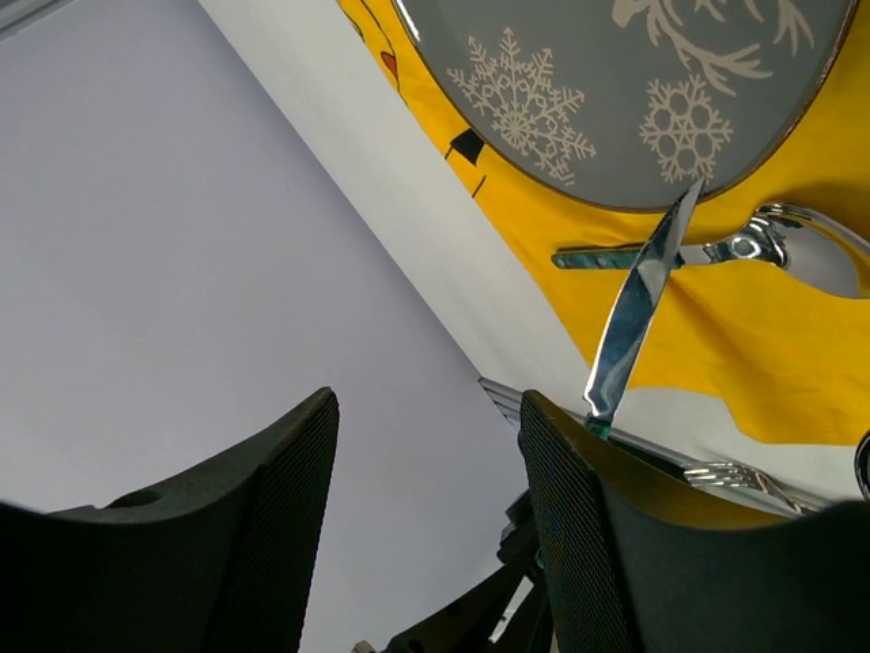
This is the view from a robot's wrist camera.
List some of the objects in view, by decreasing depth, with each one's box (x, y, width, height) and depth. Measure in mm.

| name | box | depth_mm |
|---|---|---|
| yellow cloth | [340, 0, 530, 445] | 250 |
| gray plate | [394, 0, 462, 210] | 221 |
| silver spoon | [552, 203, 318, 96] | 188 |

